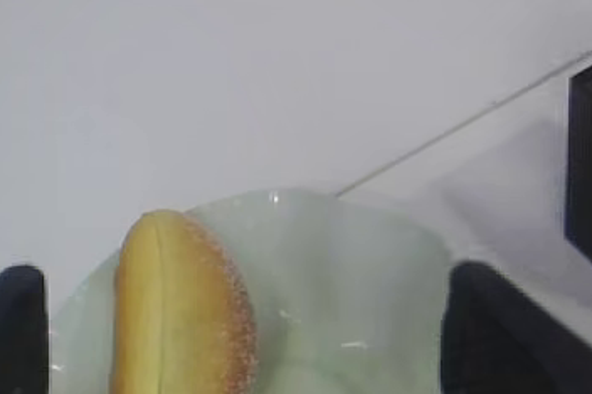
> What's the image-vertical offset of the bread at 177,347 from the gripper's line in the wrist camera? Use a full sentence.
The TCP, moving up or down in the tool frame to center on the bread at 177,347, needs to go 0.146 meters down.
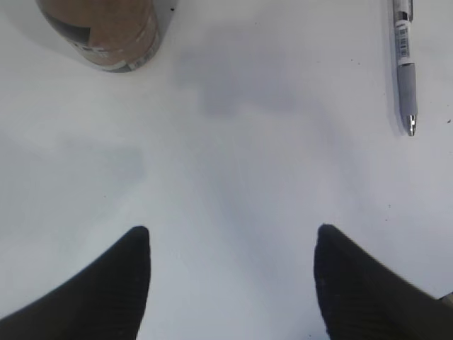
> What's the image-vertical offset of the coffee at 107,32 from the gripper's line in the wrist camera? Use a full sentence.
The TCP, moving up or down in the tool frame to center on the coffee at 107,32, needs to go 0.069 meters up.
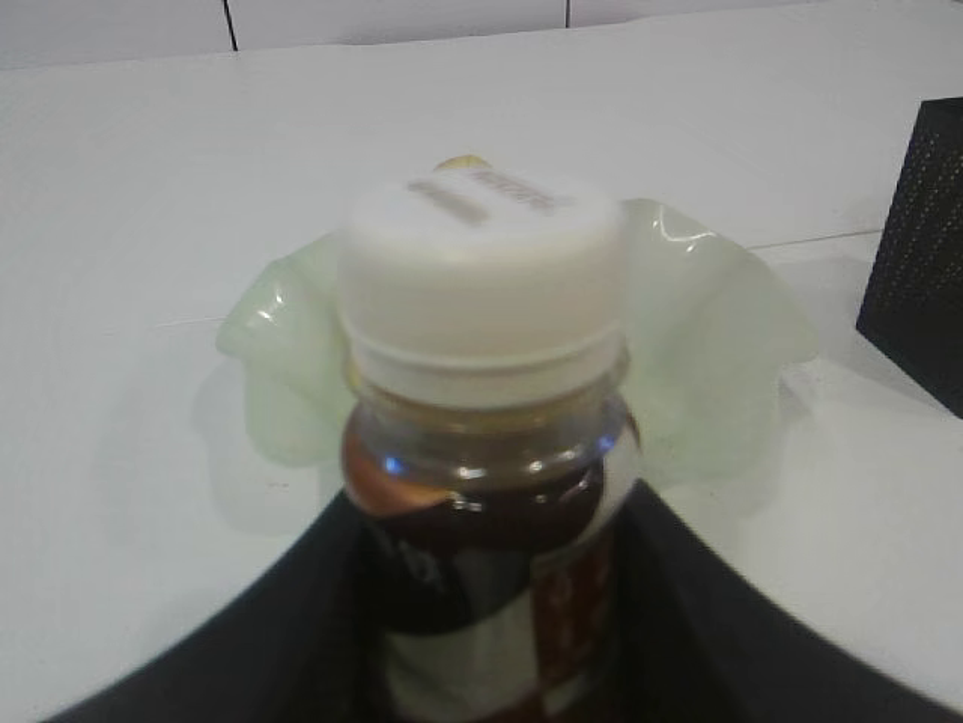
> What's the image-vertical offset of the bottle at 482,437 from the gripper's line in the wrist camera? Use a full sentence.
The TCP, moving up or down in the tool frame to center on the bottle at 482,437, needs to go 0.029 meters up.
